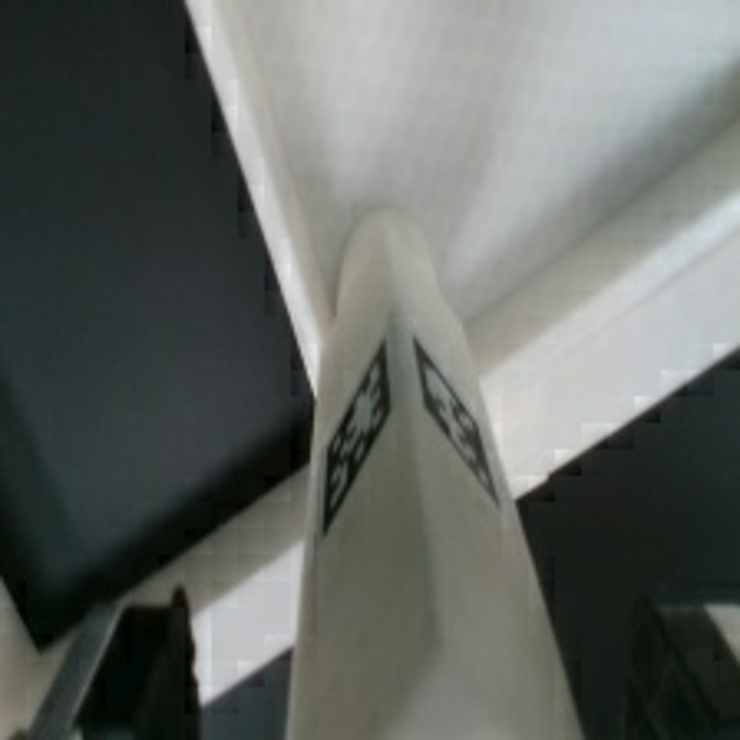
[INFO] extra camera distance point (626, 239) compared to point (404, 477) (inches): 3.8
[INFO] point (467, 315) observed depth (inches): 7.3
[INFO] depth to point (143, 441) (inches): 7.7
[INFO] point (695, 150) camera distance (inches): 6.9
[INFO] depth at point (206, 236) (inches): 7.0
